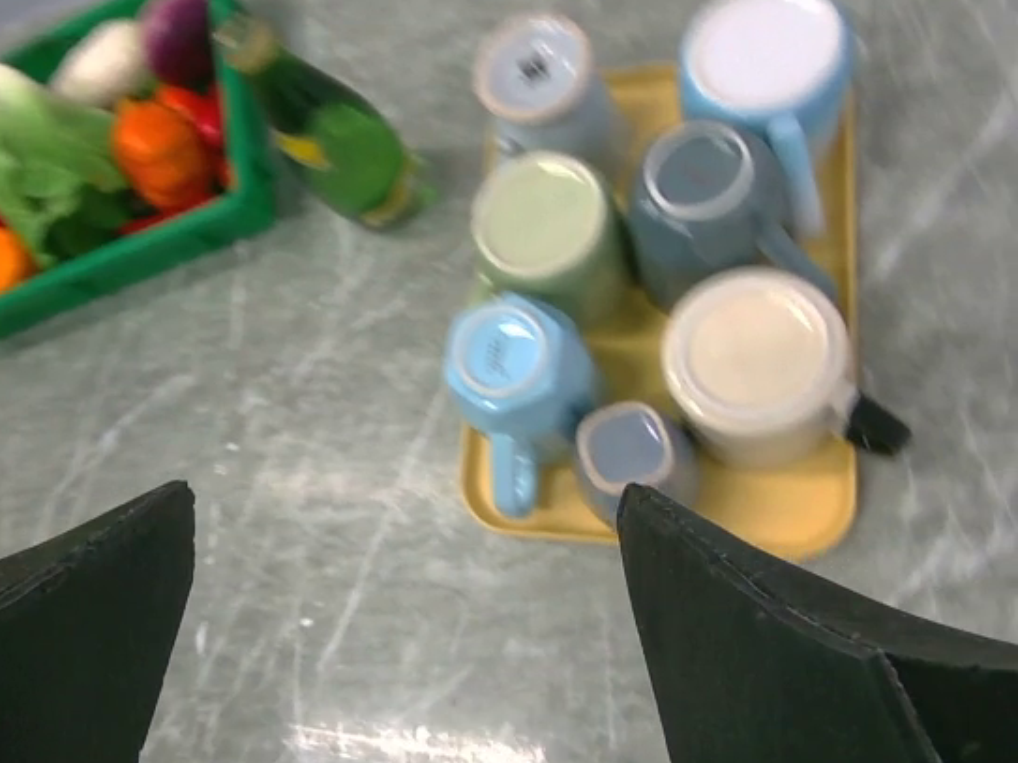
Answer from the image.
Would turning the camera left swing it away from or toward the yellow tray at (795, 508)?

away from

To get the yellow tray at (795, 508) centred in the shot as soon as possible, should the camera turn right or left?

right

